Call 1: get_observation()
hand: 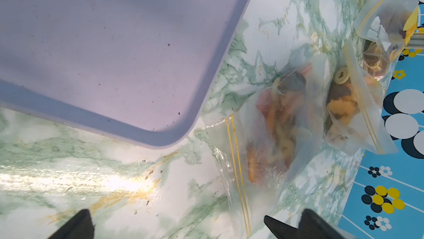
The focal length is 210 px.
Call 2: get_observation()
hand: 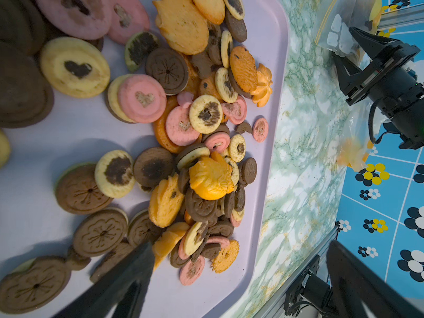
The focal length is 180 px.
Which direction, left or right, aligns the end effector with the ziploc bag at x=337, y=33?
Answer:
That's right.
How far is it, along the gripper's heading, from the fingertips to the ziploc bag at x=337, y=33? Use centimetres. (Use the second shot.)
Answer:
That'd be 32 cm.
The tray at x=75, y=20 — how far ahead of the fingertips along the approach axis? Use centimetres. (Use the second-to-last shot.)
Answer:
8 cm or so.
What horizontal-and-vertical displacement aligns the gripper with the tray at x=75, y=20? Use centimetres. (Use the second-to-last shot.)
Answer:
Move the gripper 7 cm left and 7 cm up.
